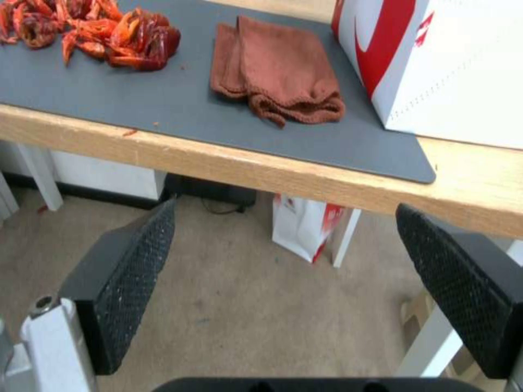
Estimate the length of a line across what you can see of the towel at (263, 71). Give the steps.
True size: about 14.8 cm
Endpoints: (213, 59), (339, 89)
Size in pixels = sqrt((339 - 213)^2 + (89 - 59)^2) = 130 px
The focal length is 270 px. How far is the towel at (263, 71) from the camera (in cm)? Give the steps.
Depth = focal length * true size / size in pixels = 270 * 14.8 / 130 = 30.7 cm
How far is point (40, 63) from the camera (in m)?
0.283
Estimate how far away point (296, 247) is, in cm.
113.0
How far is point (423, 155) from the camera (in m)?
0.255
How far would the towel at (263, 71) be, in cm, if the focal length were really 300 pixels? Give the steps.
Depth = focal length * true size / size in pixels = 300 * 14.8 / 130 = 34.2 cm
